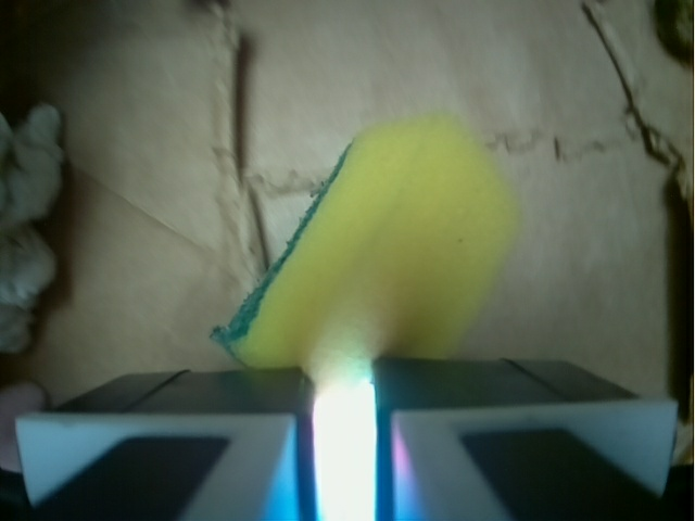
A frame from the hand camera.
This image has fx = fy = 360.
Quick one: depth of the spot at (x=189, y=104), in mm? Use a full sentence.
=> The camera is separated from the spot at (x=189, y=104) by 85 mm.
how far is it the spot at (x=28, y=200) to the spot at (x=180, y=118)
I need it in mm. Use a full sentence.
=> In the real scene, the spot at (x=28, y=200) and the spot at (x=180, y=118) are separated by 39 mm, point to point.
Taking depth into account, what's the distance between the spot at (x=234, y=140) and the spot at (x=171, y=340), in mm? Use a full sentence.
=> The spot at (x=171, y=340) lies at a distance from the spot at (x=234, y=140) of about 51 mm.
So how far away from us is the spot at (x=169, y=70) in this picture, in mm? Use a full sentence.
=> Judging by eye, the spot at (x=169, y=70) is 84 mm from the camera.
How far from the camera would you say the spot at (x=28, y=200) is, in mm? Use a full sentence.
=> The range from the camera to the spot at (x=28, y=200) is 74 mm.
Estimate the true distance between the spot at (x=169, y=70) and the spot at (x=189, y=104). I need it in mm. Use a full sentence.
=> In the real scene, the spot at (x=169, y=70) and the spot at (x=189, y=104) are separated by 10 mm, point to point.
